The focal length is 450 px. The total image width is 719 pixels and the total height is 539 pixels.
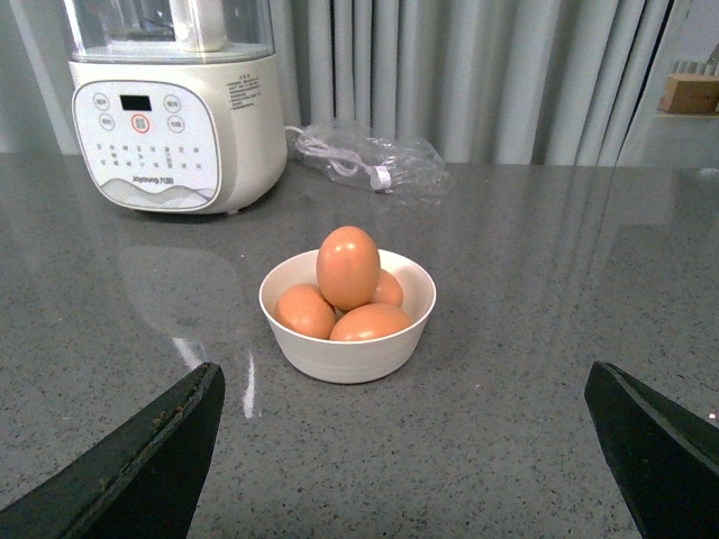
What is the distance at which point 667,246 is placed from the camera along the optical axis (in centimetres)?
46.5

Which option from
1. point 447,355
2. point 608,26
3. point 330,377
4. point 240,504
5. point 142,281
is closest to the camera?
point 240,504

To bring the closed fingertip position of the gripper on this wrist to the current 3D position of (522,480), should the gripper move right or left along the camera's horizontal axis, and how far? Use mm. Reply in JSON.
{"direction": "right", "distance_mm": 77}

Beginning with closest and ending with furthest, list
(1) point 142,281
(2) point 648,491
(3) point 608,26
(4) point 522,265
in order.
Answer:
(2) point 648,491 < (1) point 142,281 < (4) point 522,265 < (3) point 608,26

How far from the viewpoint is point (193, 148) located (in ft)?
1.462

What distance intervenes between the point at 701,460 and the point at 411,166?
1.757 ft

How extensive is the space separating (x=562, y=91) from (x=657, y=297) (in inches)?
16.39

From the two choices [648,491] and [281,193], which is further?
[281,193]

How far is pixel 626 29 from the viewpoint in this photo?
0.598 meters

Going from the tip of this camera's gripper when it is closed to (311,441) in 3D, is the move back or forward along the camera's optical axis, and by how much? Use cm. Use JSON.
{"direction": "forward", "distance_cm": 15.0}

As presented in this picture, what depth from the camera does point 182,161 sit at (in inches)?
17.80

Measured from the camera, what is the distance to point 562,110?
68.2 centimetres

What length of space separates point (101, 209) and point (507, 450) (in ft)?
1.730

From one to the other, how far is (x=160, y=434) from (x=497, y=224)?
48.6cm

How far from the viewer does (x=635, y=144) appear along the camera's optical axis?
685 mm

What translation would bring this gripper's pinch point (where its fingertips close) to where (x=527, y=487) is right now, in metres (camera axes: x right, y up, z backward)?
(0.078, -0.087, -0.127)

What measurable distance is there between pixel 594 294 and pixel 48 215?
1.957 feet

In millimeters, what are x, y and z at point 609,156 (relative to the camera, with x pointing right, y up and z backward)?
(392, 187, -699)

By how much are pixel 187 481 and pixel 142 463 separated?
1.8cm

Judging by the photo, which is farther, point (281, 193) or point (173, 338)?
point (281, 193)

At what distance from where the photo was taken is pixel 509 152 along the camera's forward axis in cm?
71.6

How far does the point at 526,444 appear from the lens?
250 millimetres

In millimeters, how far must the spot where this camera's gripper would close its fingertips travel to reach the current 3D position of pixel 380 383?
197

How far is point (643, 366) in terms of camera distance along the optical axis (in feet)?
1.002

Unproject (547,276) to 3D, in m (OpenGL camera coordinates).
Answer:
(0.172, -0.002, -0.409)

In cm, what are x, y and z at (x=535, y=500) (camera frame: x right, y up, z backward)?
(8.7, -11.2, -22.1)

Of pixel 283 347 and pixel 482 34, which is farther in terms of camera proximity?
pixel 482 34
